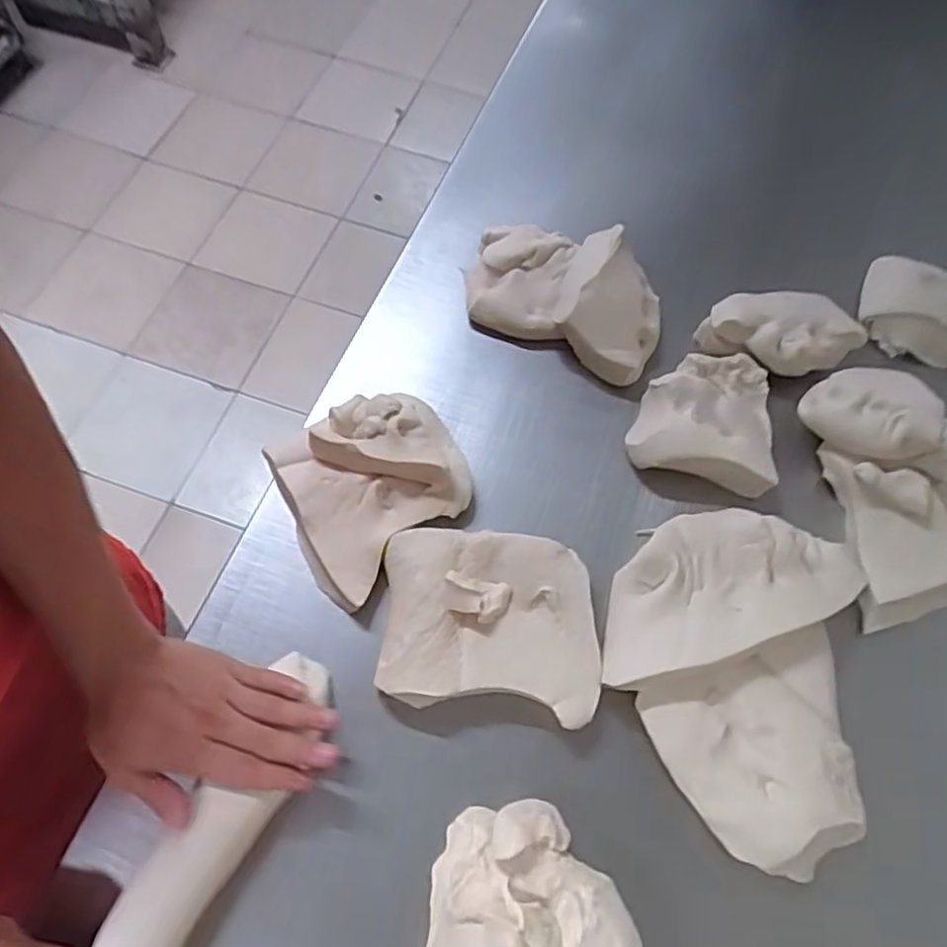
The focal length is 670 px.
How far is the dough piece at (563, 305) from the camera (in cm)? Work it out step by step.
Endpoints: (466, 305), (660, 305)
True size ~ 18.3 cm
Size in the image = 660 - 466 = 194 px
Distance from the camera = focal length * true size / size in the image = 670 * 18.3 / 194 = 63.2 cm
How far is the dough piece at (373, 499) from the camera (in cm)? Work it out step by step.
Endpoints: (300, 546), (458, 447)
True size ~ 15.3 cm
Size in the image = sqrt((458 - 300)**2 + (546 - 447)**2) = 186 px
Distance from the camera = focal length * true size / size in the image = 670 * 15.3 / 186 = 55.1 cm
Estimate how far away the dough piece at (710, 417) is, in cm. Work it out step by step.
Endpoints: (626, 433), (772, 432)
True size ~ 12.8 cm
Size in the image = sqrt((772 - 626)**2 + (433 - 432)**2) = 146 px
Distance from the camera = focal length * true size / size in the image = 670 * 12.8 / 146 = 58.7 cm
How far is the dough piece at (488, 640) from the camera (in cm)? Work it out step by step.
Endpoints: (379, 652), (601, 652)
True size ~ 16.7 cm
Size in the image = 601 - 379 = 222 px
Distance from the camera = focal length * true size / size in the image = 670 * 16.7 / 222 = 50.4 cm
